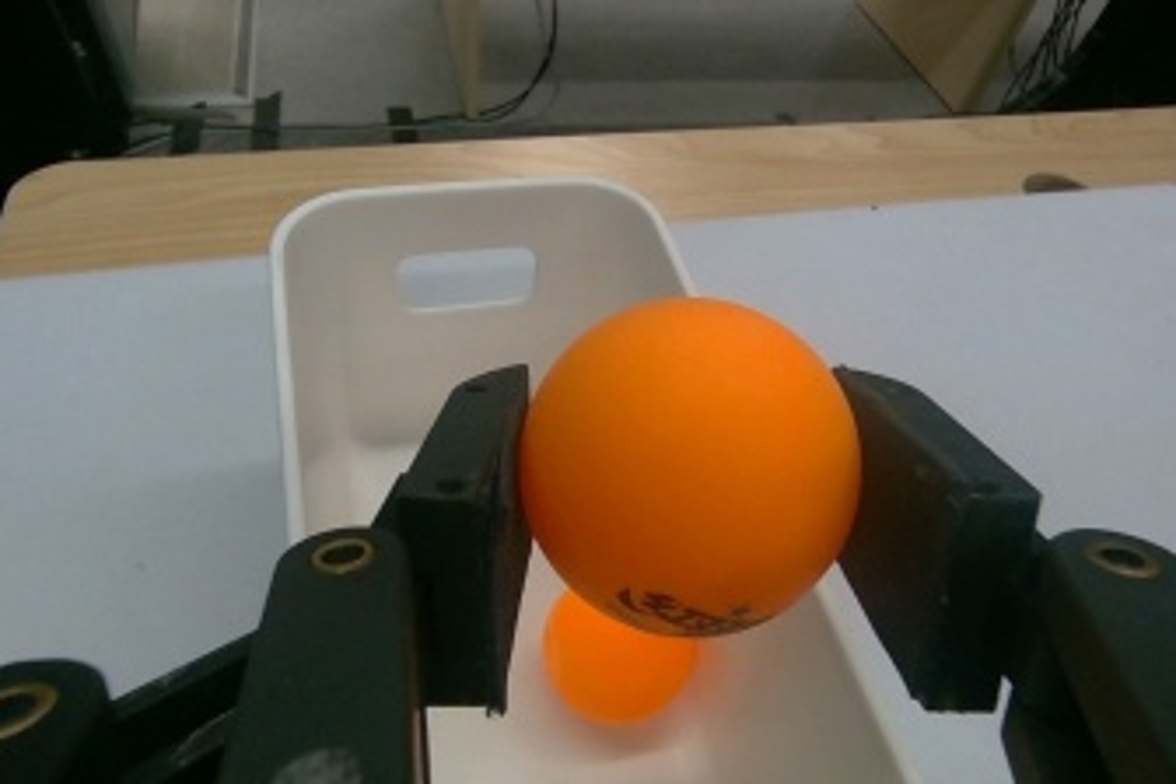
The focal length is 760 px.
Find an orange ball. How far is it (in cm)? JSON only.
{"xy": [621, 670], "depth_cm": 20.1}
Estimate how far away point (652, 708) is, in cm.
20.2
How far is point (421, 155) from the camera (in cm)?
40.2
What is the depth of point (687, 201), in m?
0.405
